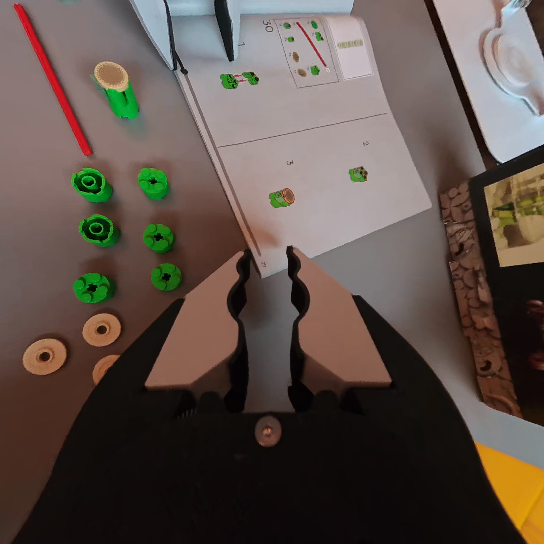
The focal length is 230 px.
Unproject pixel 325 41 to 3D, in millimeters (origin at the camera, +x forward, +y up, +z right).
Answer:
(193, 195, 45)

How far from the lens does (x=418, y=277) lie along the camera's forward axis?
0.196m

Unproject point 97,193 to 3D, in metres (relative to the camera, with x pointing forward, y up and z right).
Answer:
(0.126, 0.044, -0.097)

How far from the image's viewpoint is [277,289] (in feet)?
0.523

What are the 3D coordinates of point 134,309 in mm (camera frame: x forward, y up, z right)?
(133, -22, -80)

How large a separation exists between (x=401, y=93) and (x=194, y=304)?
27.1 centimetres

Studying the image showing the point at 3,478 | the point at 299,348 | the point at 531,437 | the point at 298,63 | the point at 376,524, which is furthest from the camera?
the point at 531,437

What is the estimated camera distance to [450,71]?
24.6 centimetres

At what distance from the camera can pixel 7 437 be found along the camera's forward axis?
111 mm

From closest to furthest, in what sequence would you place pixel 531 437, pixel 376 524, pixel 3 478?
1. pixel 376 524
2. pixel 3 478
3. pixel 531 437

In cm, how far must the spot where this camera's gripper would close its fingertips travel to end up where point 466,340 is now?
19.4

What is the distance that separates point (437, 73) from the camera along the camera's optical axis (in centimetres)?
23.7

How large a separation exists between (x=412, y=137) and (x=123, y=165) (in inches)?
9.59

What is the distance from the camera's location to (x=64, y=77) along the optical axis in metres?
0.138

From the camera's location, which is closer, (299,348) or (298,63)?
(299,348)

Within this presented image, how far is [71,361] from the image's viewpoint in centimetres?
12.2

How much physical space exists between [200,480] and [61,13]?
9.95 inches

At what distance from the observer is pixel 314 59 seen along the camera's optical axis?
0.192 meters

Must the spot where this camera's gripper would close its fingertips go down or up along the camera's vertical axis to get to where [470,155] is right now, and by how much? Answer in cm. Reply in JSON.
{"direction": "up", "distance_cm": 10.7}

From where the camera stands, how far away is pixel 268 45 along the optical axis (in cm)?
18.0

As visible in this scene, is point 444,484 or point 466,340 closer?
point 444,484

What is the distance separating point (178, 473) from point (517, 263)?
0.762 feet

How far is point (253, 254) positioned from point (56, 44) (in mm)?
175

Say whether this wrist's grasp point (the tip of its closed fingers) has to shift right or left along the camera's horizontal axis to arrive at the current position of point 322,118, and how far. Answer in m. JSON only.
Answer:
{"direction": "right", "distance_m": 0.043}

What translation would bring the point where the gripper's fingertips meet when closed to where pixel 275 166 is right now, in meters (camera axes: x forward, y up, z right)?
(0.017, 0.066, 0.004)

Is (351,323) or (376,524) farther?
(351,323)

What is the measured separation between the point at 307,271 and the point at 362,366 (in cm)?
5.2
